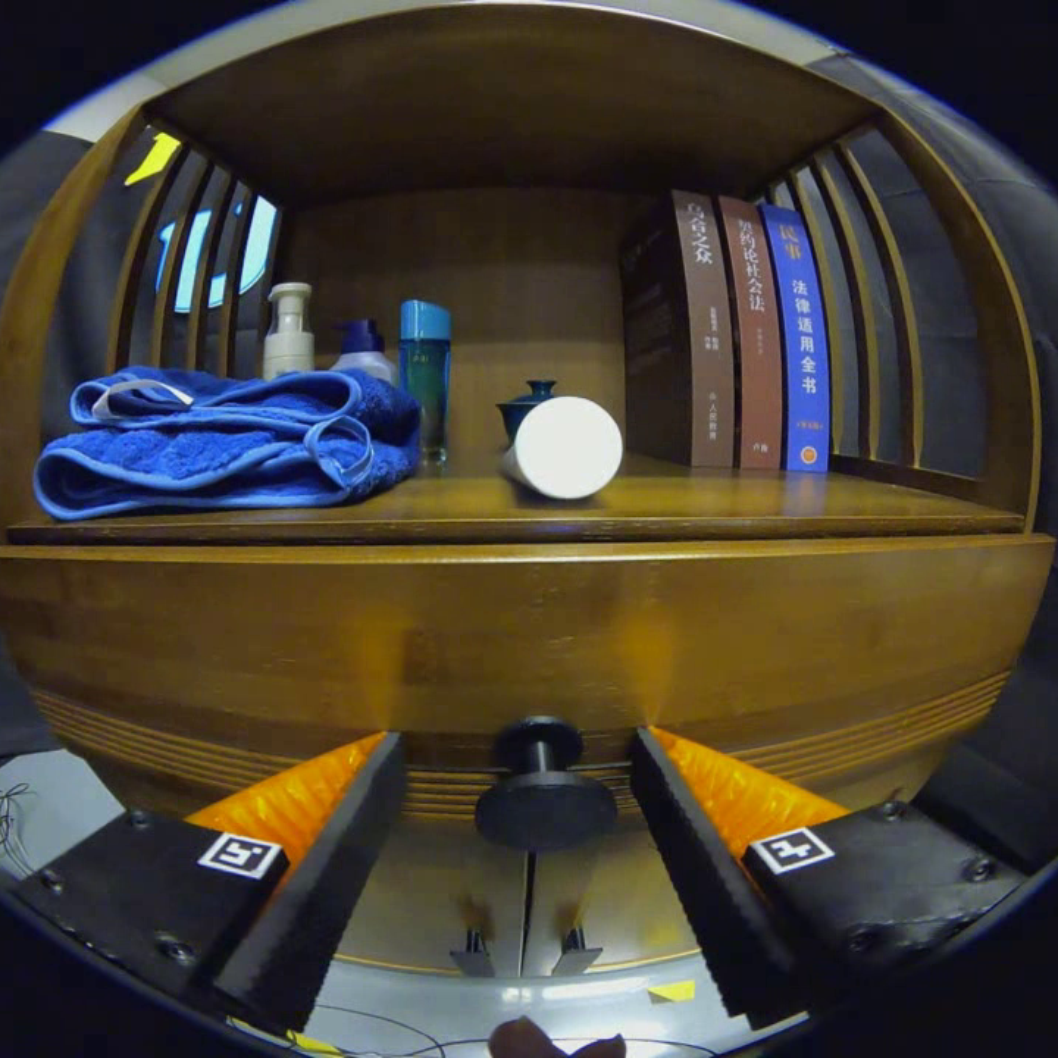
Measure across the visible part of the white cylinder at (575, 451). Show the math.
Physical size ≈ 4.1 cm
Edge pixels: (520, 424), (616, 472)
Size in the image = √((616 − 520)² + (472 − 424)²) = 107 px
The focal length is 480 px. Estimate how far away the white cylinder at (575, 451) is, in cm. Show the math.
Depth = focal length × physical size / size in the image = 480 × 4.1 / 107 = 18.4 cm
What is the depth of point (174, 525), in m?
0.152
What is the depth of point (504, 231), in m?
0.432
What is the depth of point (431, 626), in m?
0.137
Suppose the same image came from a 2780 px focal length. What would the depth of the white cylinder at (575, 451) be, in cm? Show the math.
Depth = focal length × physical size / size in the image = 2780 × 4.1 / 107 = 106.5 cm
